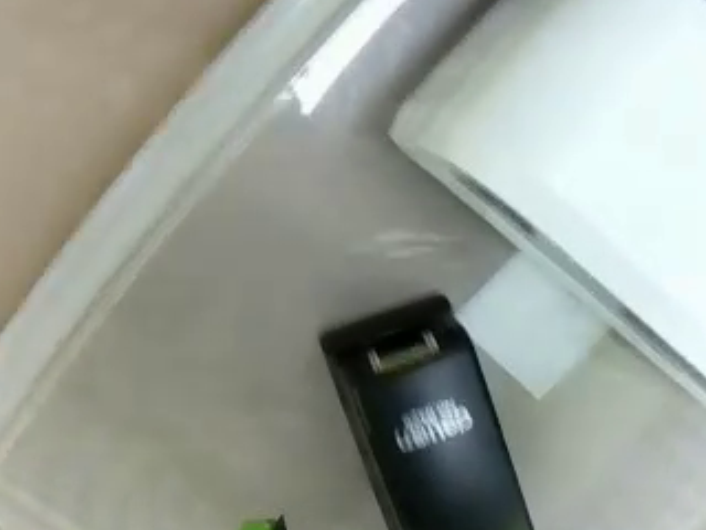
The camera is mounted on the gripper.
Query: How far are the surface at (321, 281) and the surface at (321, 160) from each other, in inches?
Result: About 1 in
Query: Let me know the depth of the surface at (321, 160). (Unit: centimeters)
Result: About 18 cm
